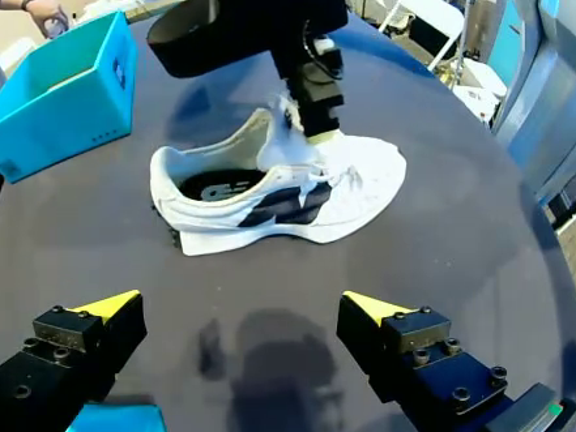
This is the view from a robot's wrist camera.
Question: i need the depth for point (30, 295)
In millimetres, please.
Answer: 250

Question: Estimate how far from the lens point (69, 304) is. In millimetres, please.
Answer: 255

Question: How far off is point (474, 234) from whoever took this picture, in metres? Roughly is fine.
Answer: 0.32

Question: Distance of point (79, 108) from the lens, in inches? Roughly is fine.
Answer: 12

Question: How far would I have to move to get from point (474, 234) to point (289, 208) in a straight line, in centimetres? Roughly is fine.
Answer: 27

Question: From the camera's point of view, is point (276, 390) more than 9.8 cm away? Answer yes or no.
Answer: Yes.

